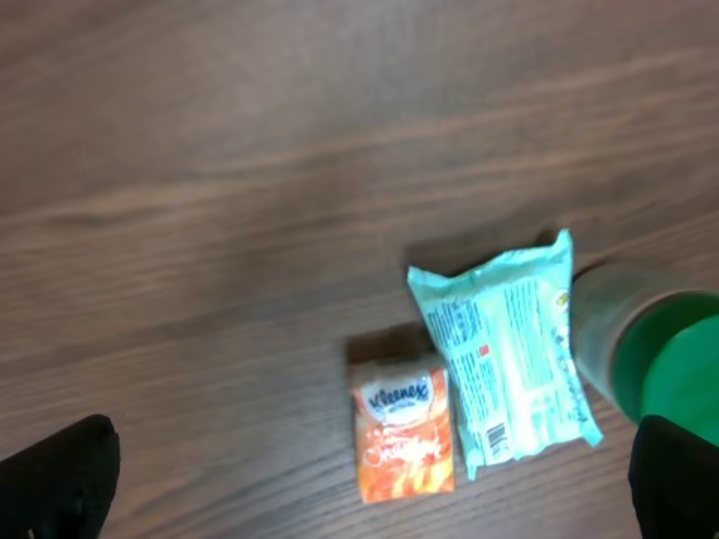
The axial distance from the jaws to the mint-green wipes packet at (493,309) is 135 mm.
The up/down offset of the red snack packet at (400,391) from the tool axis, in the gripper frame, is 90 mm down.
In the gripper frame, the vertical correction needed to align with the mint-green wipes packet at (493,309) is 50 mm down.
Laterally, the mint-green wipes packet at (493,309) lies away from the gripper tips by 63 mm to the right.
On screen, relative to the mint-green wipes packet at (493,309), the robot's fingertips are lower.
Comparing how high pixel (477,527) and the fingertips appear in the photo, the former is lower.
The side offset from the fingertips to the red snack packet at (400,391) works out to 18 mm to the right.
